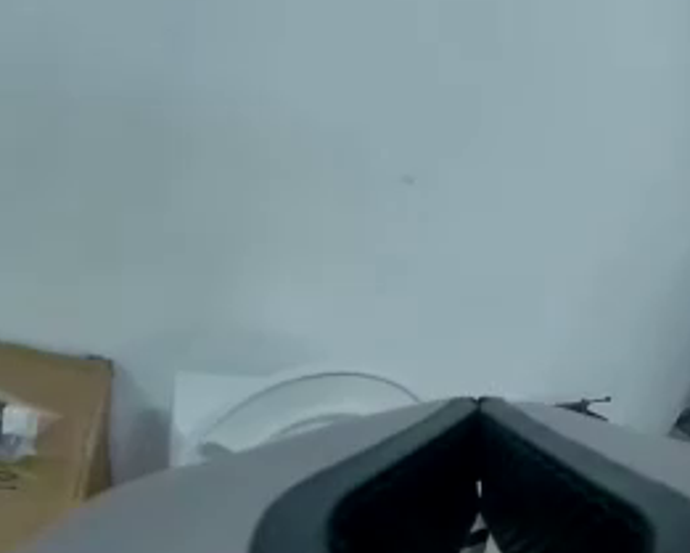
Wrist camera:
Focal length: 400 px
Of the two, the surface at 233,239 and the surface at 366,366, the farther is the surface at 366,366.
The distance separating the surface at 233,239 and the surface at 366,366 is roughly 33.7 centimeters.
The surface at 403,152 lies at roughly 62.6 centimeters from the camera.
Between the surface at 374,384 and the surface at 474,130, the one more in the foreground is the surface at 374,384.
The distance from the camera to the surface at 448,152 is 64.7 centimeters.
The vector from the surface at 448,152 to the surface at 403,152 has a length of 8.6 centimeters.
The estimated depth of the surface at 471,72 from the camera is 60.1 centimeters.
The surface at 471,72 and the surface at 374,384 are 52.4 centimeters apart.
